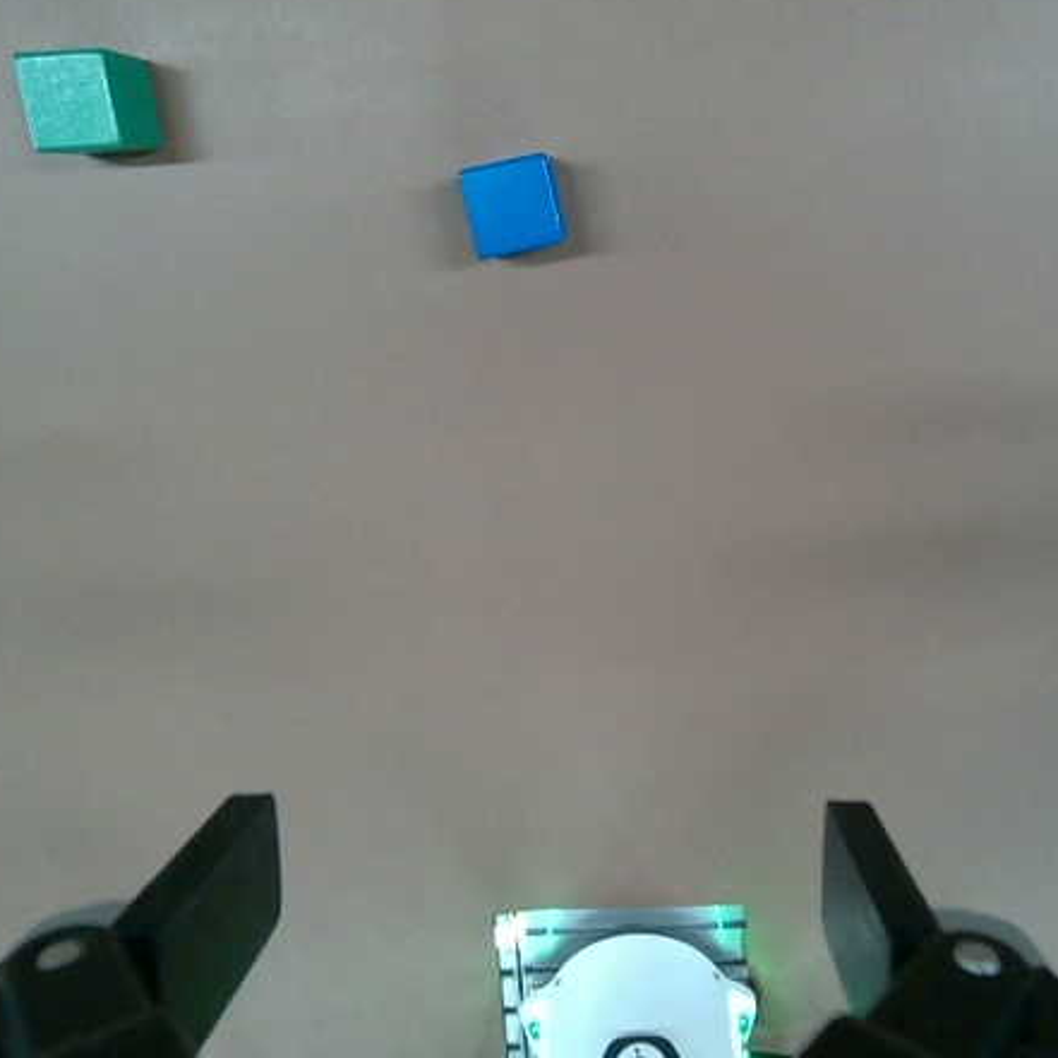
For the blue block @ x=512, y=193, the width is 5 cm.
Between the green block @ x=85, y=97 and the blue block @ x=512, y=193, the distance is 23 cm.
